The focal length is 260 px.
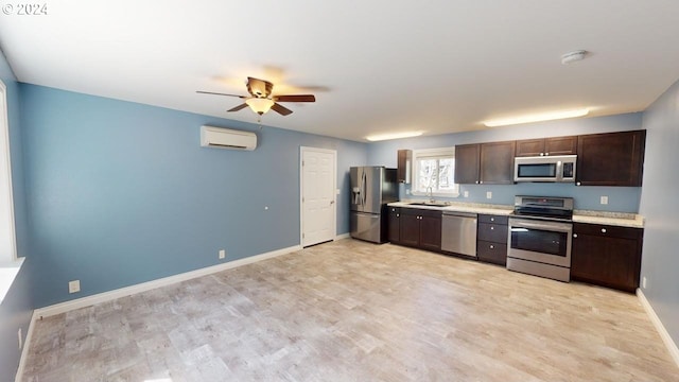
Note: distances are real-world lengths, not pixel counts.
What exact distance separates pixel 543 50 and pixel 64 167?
4651mm

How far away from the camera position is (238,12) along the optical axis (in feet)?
5.01

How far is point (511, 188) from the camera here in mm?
4734

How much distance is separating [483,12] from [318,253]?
14.7 ft

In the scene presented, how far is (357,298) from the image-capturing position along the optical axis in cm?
326

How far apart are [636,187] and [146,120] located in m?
6.63

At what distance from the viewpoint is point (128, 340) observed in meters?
2.43

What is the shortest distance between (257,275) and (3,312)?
8.45 ft

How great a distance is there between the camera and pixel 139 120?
3.36 meters

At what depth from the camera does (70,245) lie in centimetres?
292

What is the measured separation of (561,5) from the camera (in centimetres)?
144

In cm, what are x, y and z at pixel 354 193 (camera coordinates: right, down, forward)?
(36, 6, 624)

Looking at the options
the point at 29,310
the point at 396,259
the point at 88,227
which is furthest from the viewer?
the point at 396,259

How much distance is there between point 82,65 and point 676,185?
5341 mm

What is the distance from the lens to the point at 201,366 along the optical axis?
2.10 meters

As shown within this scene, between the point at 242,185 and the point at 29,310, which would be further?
the point at 242,185

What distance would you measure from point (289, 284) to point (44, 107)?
337 centimetres

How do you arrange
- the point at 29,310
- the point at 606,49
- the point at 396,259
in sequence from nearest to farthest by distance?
the point at 606,49, the point at 29,310, the point at 396,259

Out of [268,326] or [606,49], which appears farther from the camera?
[268,326]

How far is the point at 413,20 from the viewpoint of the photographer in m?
1.59

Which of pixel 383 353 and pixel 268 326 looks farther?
pixel 268 326

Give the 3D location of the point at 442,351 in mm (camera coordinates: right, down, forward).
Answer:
(890, 1382, 2271)

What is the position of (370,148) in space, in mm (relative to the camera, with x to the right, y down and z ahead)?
(817, -1122, 6898)
